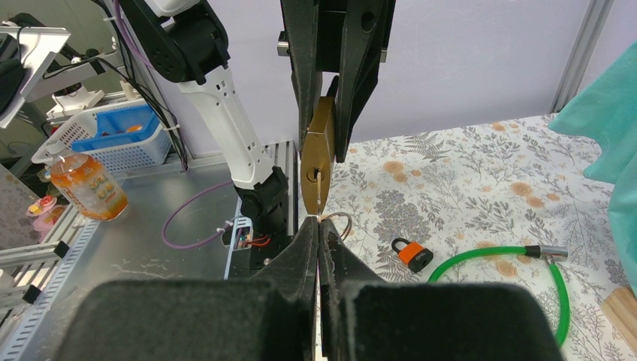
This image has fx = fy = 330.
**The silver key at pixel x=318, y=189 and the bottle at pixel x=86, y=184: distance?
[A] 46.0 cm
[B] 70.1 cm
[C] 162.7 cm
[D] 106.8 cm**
[B]

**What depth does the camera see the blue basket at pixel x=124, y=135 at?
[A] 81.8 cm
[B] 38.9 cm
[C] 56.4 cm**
[A]

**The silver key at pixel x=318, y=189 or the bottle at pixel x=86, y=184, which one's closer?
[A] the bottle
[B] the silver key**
[B]

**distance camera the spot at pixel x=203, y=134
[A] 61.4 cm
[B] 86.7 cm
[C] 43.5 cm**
[B]

